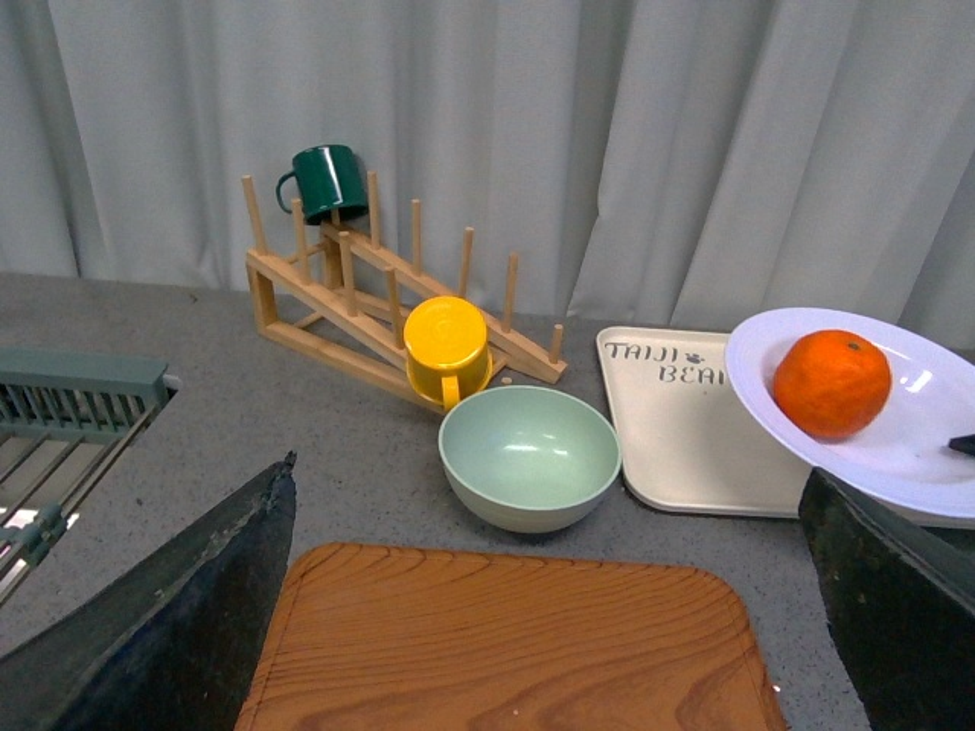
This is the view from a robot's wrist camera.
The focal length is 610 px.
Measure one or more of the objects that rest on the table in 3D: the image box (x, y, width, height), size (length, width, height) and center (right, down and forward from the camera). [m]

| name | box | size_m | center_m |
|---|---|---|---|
| light green bowl | [439, 385, 183, 148] | [0.133, 0.133, 0.056] | [0.032, 0.082, 0.473] |

